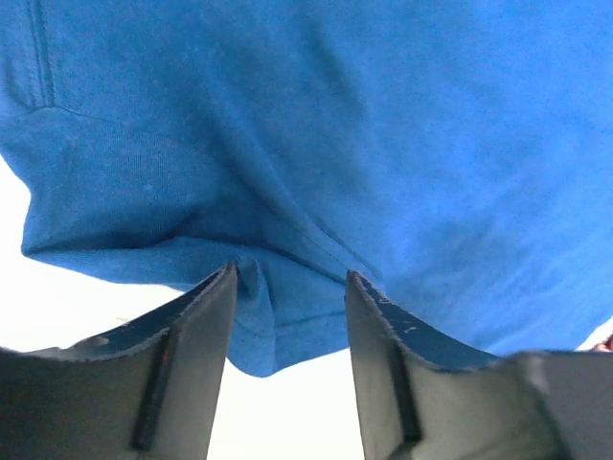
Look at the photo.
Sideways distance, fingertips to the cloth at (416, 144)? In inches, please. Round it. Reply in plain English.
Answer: 3 inches right, roughly.
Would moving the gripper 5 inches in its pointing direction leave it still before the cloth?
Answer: No
